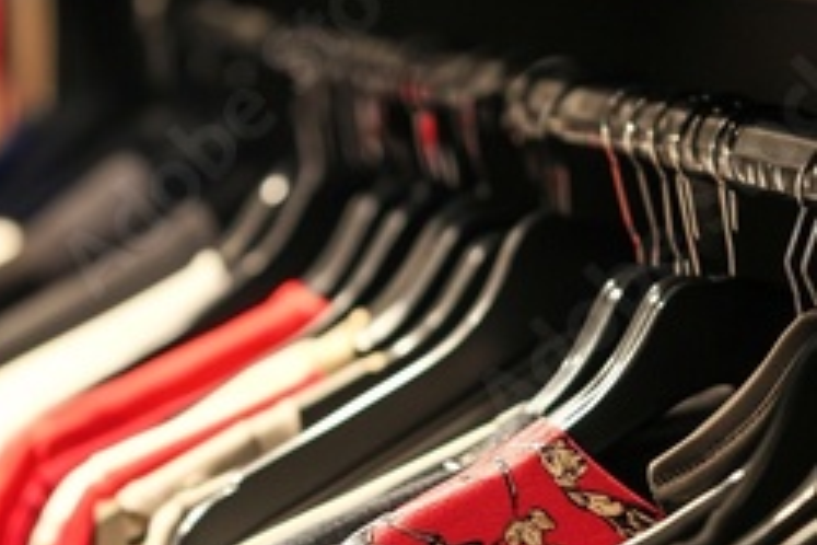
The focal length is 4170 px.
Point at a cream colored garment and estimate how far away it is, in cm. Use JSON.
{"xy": [188, 425], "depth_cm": 196.4}
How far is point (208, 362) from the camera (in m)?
2.057
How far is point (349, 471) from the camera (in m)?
1.825
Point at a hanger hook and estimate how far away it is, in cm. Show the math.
Pixel: (618, 172)
Edge pixels: (611, 93), (641, 264)
Size in the image = √((641 − 611)² + (264 − 93)²) = 174 px
True size ≈ 7.7 cm
Distance from the camera = focal length × true size / size in the image = 4170 × 7.7 / 174 = 184.5 cm
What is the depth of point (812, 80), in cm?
202.0
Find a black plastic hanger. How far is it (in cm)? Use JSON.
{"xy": [405, 398], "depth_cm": 183.4}
